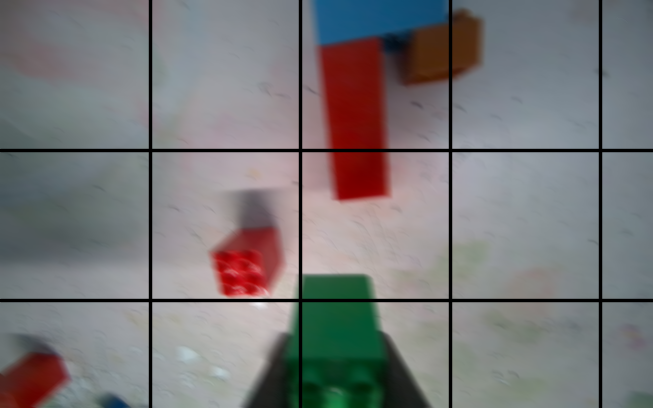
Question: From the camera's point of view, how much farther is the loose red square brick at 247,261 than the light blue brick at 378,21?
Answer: 32 mm

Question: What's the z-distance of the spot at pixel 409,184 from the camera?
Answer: 166 mm

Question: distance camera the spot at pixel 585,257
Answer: 171 mm

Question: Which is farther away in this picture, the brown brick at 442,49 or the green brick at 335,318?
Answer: the brown brick

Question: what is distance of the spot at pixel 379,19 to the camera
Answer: 116 mm

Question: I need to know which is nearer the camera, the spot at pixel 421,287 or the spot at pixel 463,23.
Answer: the spot at pixel 463,23

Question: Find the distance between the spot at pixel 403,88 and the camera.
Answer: 150 mm

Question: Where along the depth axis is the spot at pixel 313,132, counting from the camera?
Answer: 163 mm

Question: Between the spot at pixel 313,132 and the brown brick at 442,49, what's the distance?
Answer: 86 mm

